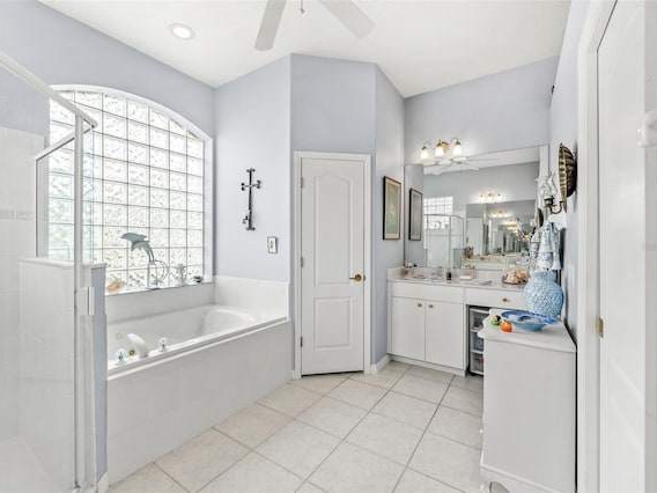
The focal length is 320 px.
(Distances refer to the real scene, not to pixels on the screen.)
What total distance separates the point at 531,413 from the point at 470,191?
2290mm

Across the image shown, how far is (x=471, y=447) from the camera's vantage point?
1.96 meters

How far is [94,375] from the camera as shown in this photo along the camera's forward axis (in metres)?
1.50

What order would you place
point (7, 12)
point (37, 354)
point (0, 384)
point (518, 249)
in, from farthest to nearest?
point (518, 249) > point (7, 12) > point (37, 354) > point (0, 384)

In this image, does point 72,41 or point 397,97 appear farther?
point 397,97

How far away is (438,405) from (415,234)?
1814mm

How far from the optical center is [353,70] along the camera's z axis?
9.99ft

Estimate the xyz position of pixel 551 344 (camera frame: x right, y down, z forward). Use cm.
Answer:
(105, 46, 155)

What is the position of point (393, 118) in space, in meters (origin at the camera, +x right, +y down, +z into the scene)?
(0.69, -1.38, 3.45)

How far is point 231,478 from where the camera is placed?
1.64 meters

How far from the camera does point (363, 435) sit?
6.71 feet

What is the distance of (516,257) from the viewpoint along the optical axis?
10.2ft

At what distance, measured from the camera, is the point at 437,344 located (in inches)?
121

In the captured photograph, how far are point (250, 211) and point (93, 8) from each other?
1914mm

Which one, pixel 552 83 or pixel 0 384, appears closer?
pixel 0 384

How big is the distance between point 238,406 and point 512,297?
2.43 metres

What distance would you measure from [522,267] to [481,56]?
1987 millimetres

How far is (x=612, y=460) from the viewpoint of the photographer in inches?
45.1

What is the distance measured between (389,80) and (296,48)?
3.49 feet

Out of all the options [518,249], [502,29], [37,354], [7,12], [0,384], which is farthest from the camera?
[518,249]

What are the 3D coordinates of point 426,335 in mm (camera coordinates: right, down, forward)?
(946, 866, 3142)

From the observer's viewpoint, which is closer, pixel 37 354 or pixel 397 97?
pixel 37 354

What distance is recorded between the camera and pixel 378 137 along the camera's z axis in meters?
3.12
